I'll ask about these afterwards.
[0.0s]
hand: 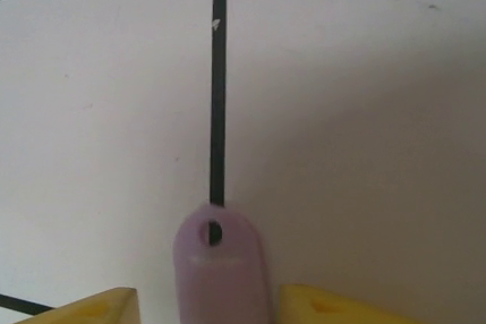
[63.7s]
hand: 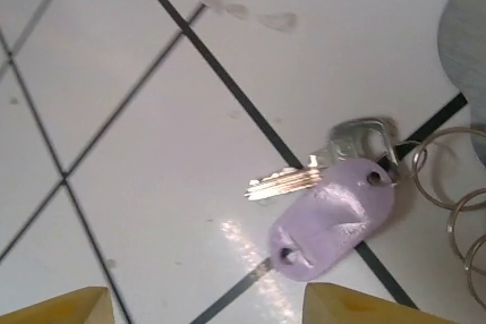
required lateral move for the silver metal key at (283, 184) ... right
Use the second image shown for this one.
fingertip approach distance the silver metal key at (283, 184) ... 65 millimeters
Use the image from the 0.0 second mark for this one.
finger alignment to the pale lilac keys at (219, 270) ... 3 millimeters right and 2 millimeters up
